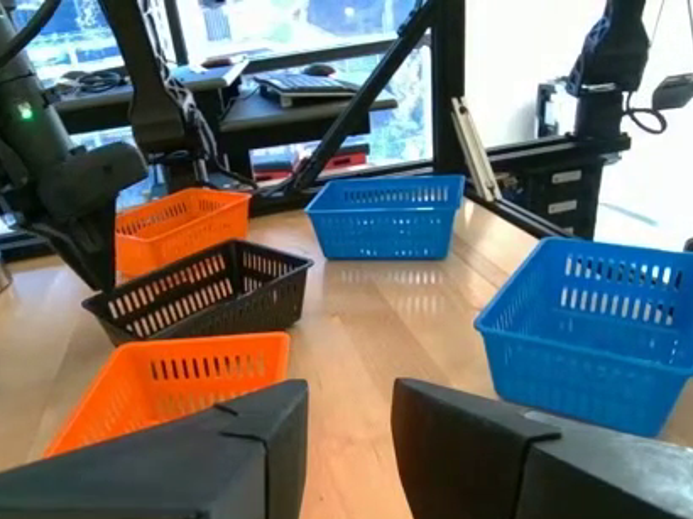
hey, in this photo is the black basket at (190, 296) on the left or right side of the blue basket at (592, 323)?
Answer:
left
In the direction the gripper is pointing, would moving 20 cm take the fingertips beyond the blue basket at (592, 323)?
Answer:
no
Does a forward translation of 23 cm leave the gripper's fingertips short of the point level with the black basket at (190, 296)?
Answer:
yes
